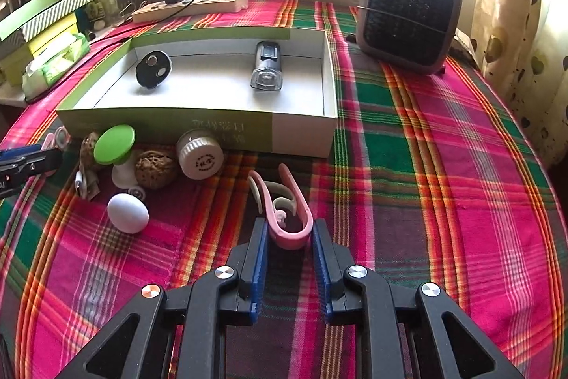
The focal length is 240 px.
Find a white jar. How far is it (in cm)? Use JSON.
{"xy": [200, 154], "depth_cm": 13.1}
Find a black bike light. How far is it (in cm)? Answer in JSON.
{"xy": [266, 66], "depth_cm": 19.5}
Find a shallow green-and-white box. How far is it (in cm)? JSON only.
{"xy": [194, 123], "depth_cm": 14.2}
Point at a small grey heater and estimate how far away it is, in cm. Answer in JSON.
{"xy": [408, 14], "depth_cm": 20.3}
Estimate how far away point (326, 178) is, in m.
0.153
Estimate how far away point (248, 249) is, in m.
0.090
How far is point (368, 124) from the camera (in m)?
0.187
